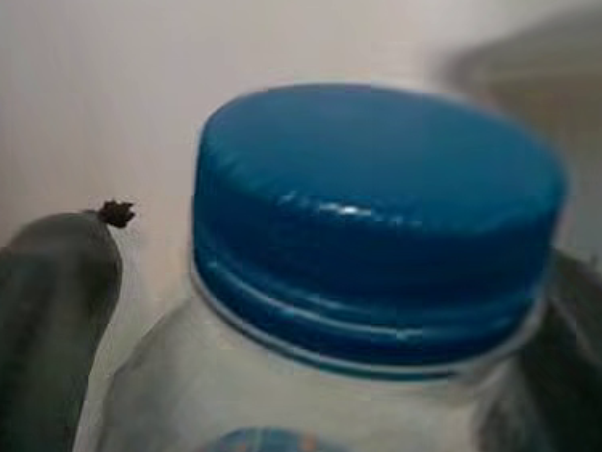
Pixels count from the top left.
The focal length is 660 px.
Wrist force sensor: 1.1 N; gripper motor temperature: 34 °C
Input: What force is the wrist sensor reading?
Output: The wrist force sensor reads 1.1 N.
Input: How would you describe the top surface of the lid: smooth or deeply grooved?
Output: Smooth
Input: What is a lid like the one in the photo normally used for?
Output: Sealing a container
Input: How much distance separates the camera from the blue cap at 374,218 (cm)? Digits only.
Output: 6.0
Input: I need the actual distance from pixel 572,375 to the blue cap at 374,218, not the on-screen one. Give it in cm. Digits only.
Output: 2.9
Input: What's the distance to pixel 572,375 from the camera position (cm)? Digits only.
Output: 7.2
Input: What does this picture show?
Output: A close-up of a container with a blue screw-on lid, with a dark, rounded object with a ragged dark tip on the left and a blurred, pale background.
